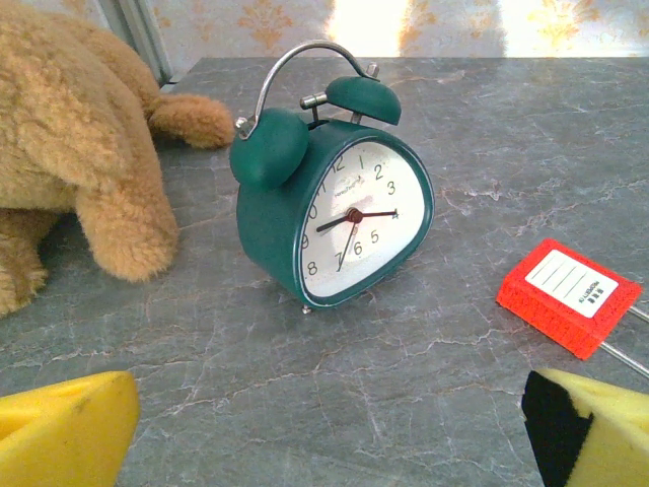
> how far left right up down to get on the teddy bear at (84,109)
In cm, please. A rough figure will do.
left: 11, then up: 5
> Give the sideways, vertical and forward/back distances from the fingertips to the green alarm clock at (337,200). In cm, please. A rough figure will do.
right: 1, then up: 1, then forward: 10
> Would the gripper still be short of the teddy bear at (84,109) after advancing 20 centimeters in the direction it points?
no
